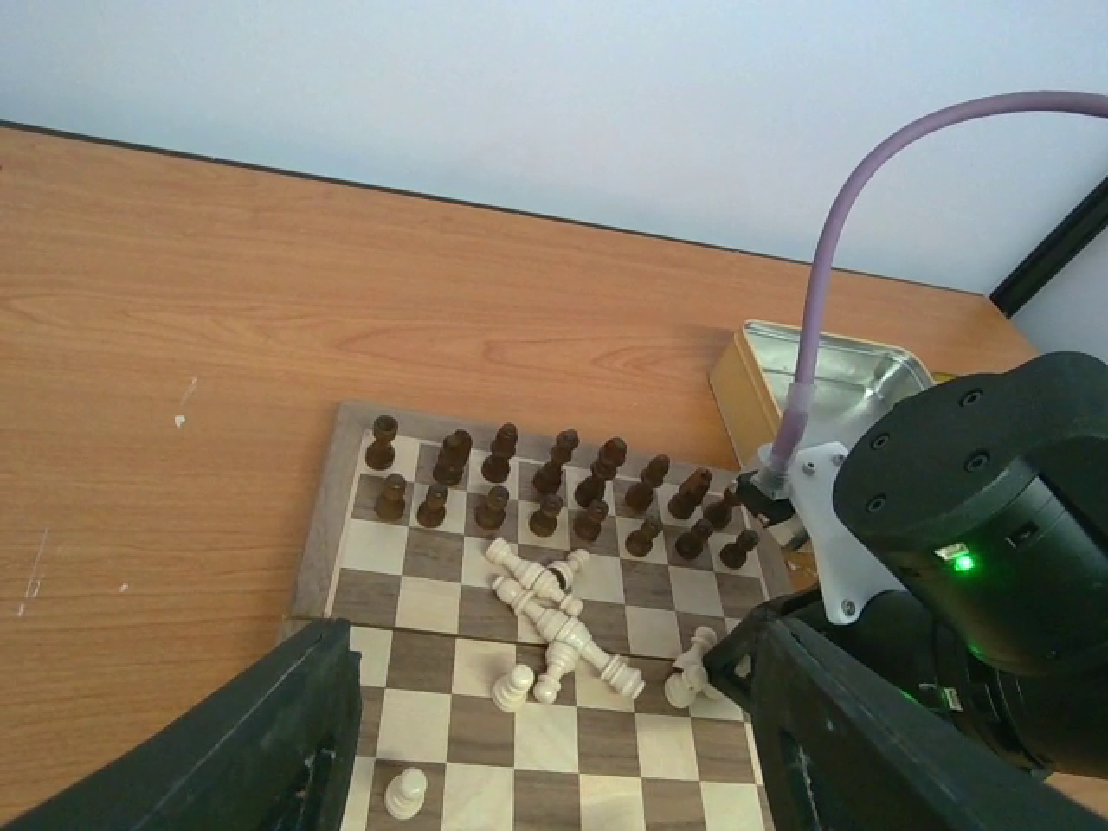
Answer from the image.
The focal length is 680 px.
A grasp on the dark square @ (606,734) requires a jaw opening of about 3.0 centimetres.
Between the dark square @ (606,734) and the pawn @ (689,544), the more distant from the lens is the pawn.
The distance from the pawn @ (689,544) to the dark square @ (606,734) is 12.3 centimetres.
